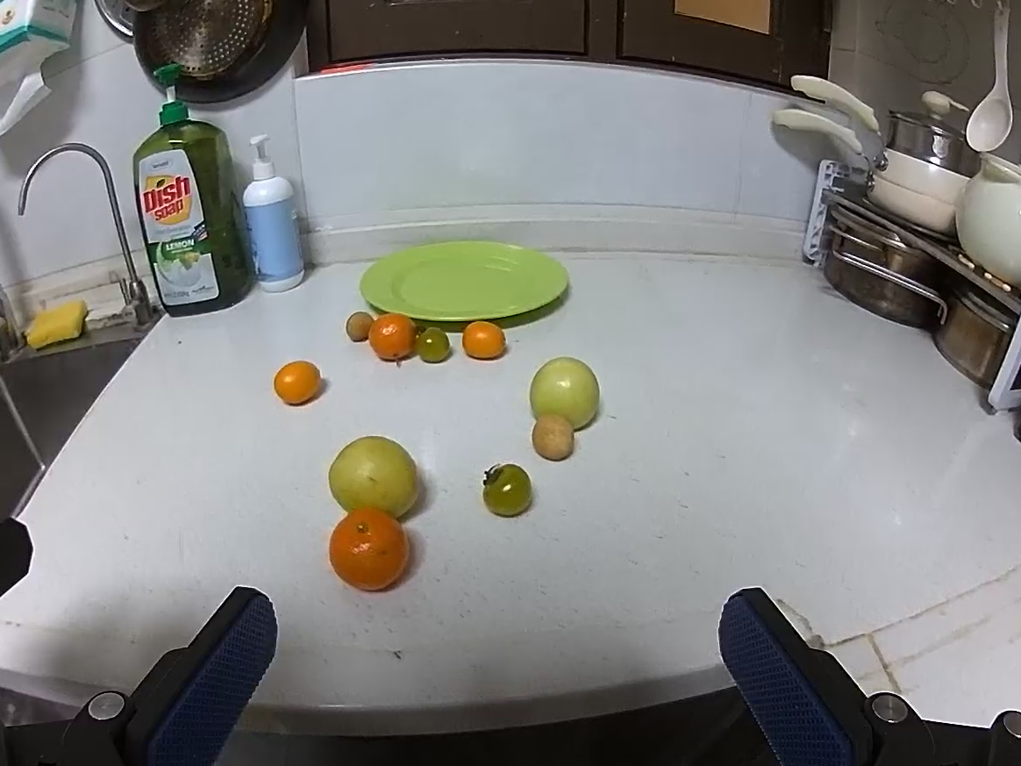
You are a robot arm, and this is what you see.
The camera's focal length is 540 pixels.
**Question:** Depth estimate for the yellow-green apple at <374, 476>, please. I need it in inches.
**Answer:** The yellow-green apple at <374, 476> is at a depth of 11.5 inches.

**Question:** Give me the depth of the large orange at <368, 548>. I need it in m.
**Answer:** The large orange at <368, 548> lies at roughly 0.260 meters from the camera.

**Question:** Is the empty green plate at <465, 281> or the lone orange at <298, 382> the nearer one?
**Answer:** Measured from the camera, the closer of the empty green plate at <465, 281> and the lone orange at <298, 382> is the lone orange.

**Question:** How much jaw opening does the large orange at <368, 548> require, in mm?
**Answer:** The real width of the large orange at <368, 548> is roughly 43 millimeters.

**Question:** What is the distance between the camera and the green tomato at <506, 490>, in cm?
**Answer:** The green tomato at <506, 490> has a depth from the camera of 31.0 centimeters.

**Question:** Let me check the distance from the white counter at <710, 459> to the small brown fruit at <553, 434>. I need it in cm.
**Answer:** The straight-line distance between the white counter at <710, 459> and the small brown fruit at <553, 434> is 11.6 centimeters.

